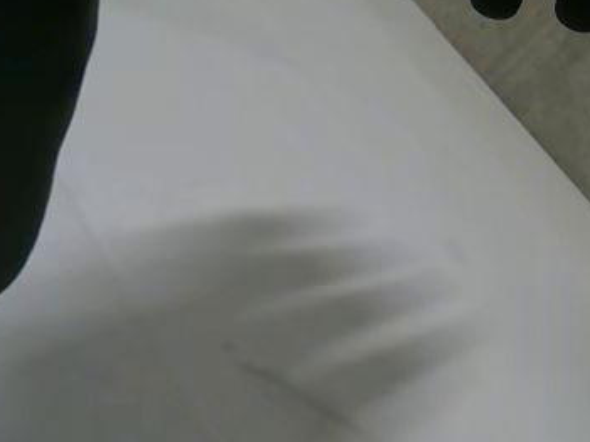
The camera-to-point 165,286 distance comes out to 20 centimetres.
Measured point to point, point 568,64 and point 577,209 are 16 centimetres apart.
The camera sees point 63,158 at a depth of 21 centimetres.
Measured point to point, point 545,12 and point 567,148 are 14 centimetres apart.
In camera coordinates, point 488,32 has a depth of 68 centimetres.
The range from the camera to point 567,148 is 63 centimetres.
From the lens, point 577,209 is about 56 centimetres away.
